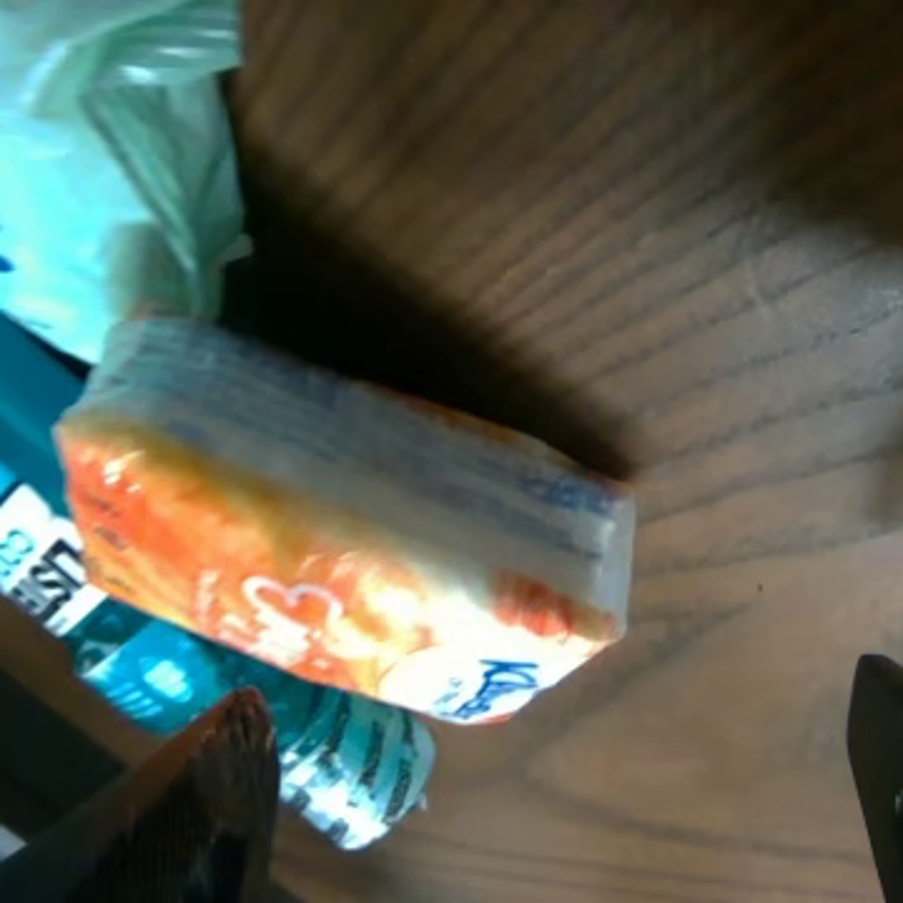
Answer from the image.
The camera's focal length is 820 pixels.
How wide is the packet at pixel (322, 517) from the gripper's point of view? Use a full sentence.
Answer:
In reality, the packet at pixel (322, 517) is 41 millimeters wide.
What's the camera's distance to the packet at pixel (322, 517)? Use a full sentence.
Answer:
The estimated depth of the packet at pixel (322, 517) from the camera is 96 millimeters.
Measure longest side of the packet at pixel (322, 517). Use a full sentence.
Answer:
The maximum extent of the packet at pixel (322, 517) is roughly 71 millimeters.
